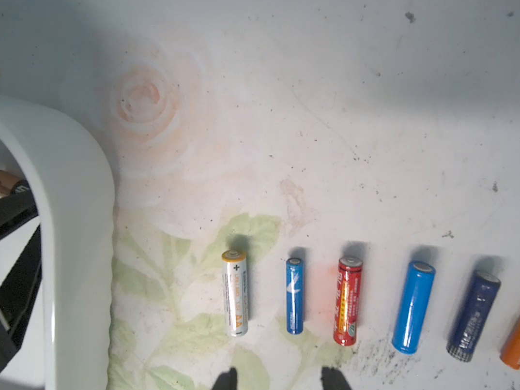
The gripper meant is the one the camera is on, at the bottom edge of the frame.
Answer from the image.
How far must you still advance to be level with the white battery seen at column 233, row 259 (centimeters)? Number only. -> 9.1
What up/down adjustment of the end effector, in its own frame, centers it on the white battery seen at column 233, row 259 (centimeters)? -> down 2.7
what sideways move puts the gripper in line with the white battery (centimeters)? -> left 2.2
